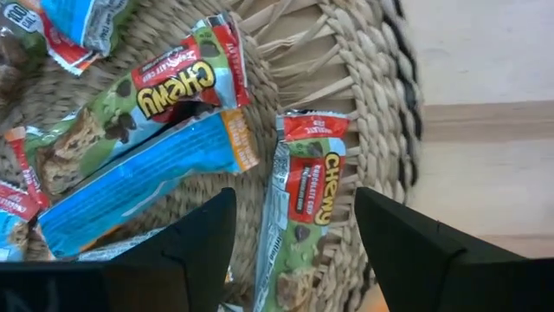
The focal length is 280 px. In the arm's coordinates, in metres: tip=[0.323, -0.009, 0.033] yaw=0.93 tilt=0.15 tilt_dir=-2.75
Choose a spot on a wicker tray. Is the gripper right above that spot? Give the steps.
Wicker tray: pixel (331, 63)
Where the gripper would land: (303, 186)
Gap right in the picture ≈ 0.011 m
Gap up in the picture ≈ 0.052 m
Picture right, in the arm's axes = (cos(yaw), sin(yaw)) = (cos(0.93), sin(0.93)) = (0.598, 0.802)
Picture up, in the arm's axes = (-sin(yaw), cos(yaw)) = (-0.802, 0.598)
Move = gap right × picture right + gap up × picture up = 0.011 × (0.598, 0.802) + 0.052 × (-0.802, 0.598) = (-0.035, 0.040) m
New position = tip + move = (0.323, -0.009) + (-0.035, 0.040) = (0.288, 0.031) m
Length of the move = √((-0.035)² + 0.040²) = 0.053 m
Lined up (within 0.02 m)? 0.053 ≥ 0.02, so no
